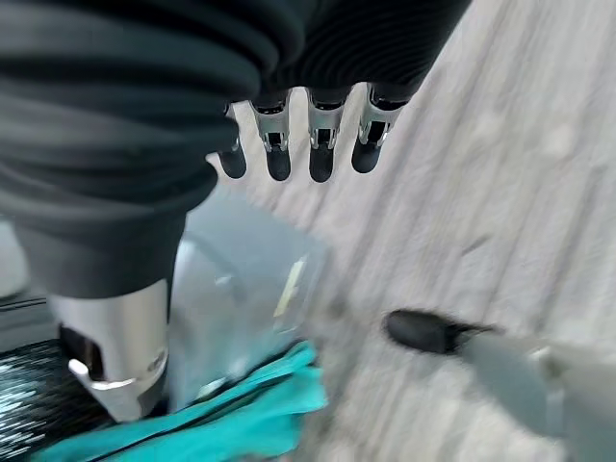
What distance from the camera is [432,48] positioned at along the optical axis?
7.5 cm

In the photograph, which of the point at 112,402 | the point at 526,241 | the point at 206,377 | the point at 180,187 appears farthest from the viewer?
the point at 526,241

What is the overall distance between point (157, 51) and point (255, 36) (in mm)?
16

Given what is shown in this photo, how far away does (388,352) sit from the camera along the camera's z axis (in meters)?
0.510

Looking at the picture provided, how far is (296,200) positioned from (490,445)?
19.90 inches

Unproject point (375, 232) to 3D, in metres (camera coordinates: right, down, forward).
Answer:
(0.148, -0.024, 0.542)

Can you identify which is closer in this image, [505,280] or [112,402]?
[112,402]

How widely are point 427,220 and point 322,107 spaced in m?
0.441

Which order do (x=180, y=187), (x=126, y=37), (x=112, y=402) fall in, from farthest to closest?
(x=112, y=402), (x=180, y=187), (x=126, y=37)

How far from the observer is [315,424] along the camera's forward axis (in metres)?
0.542

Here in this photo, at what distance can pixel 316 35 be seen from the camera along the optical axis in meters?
0.064

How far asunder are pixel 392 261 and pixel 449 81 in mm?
328

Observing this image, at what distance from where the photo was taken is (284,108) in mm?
150

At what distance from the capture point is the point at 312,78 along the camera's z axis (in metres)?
0.079

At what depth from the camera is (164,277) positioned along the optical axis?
0.215 feet

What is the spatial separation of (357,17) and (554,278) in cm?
53.5

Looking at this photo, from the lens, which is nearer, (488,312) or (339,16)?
(339,16)

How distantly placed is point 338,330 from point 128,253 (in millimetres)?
526

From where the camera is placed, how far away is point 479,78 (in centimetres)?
51.0

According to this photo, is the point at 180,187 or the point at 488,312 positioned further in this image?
the point at 488,312

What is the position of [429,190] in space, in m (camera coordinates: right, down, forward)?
(0.232, -0.094, 0.516)

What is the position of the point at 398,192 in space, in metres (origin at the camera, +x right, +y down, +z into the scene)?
(0.187, -0.093, 0.535)

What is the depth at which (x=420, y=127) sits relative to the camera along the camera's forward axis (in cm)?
53.6
